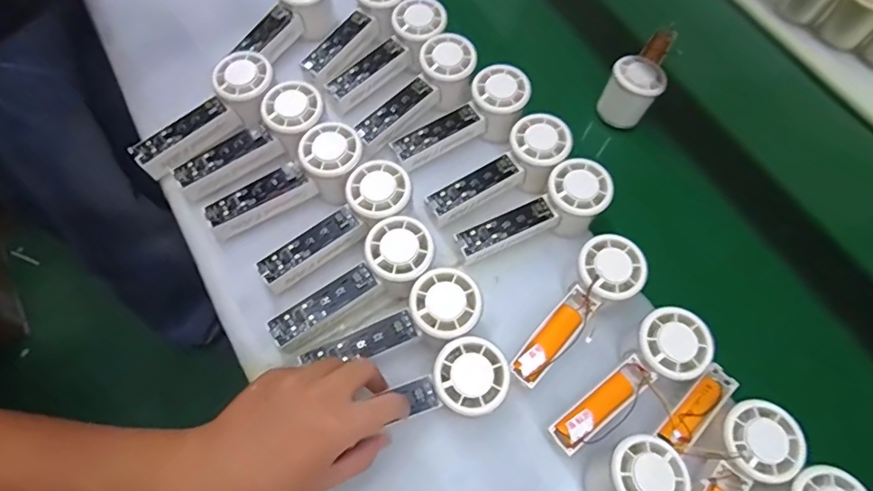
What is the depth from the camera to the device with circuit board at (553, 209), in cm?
48.1
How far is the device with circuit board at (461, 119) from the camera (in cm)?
52.5
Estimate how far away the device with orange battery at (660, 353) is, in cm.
42.0
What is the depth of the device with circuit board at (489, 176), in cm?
49.4
